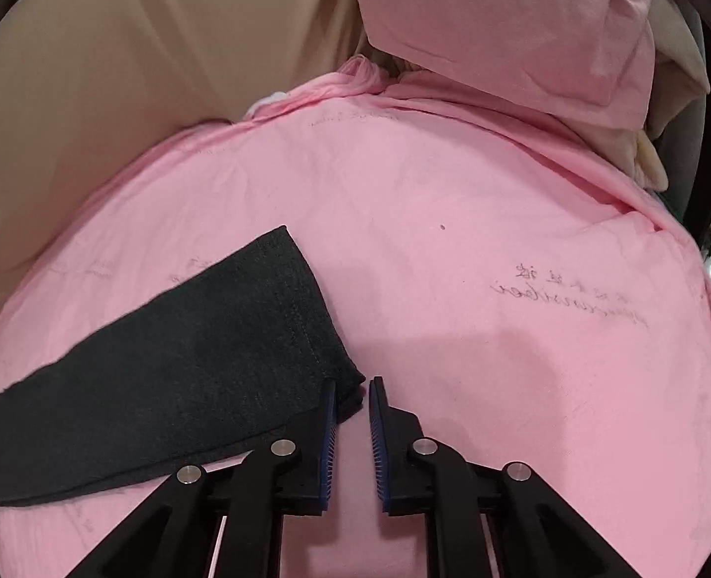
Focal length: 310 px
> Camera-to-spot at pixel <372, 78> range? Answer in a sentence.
The camera is 33.9 centimeters from the spot at pixel <372, 78>.
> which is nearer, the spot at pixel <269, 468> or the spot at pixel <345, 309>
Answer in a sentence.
That's the spot at pixel <269, 468>.
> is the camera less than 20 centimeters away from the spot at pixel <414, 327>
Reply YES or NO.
YES
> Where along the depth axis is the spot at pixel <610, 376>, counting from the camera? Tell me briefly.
Somewhere near 9.5 centimeters.
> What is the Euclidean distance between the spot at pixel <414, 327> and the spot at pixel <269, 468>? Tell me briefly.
About 8.8 centimeters, straight-line.
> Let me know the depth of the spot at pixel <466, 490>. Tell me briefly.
Around 5.8 centimeters.
